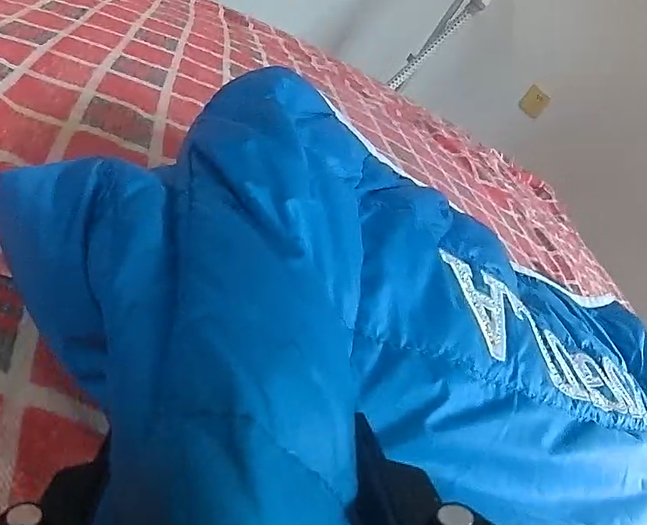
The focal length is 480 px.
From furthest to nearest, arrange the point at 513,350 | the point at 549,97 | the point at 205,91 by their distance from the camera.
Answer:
the point at 549,97 → the point at 205,91 → the point at 513,350

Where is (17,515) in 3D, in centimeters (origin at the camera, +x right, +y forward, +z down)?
(-5.2, 6.1, 4.4)

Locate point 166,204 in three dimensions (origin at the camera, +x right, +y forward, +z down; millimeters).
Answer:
(-40, 118, -16)

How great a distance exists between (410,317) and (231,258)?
0.068 m

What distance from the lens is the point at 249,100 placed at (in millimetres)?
168

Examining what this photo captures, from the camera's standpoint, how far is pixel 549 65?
1356 mm

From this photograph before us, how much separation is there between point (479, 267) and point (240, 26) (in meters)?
0.575

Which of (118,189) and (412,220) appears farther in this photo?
(412,220)

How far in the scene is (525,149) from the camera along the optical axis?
1.563 m

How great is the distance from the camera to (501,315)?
19.4cm

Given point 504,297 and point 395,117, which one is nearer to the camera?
point 504,297

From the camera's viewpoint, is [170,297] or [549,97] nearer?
[170,297]

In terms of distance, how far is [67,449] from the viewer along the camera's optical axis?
108 mm

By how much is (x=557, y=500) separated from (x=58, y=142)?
0.272m

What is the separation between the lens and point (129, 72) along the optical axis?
312mm

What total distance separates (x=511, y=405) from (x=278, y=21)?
4.141 feet

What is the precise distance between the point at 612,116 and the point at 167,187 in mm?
1879

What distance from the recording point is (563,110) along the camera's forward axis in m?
1.476

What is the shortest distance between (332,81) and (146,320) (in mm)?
598

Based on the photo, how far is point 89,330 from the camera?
106mm

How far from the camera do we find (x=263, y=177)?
5.06 inches

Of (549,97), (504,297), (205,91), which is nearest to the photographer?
(504,297)

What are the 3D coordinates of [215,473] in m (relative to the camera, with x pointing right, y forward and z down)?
(-0.017, 0.071, 0.034)
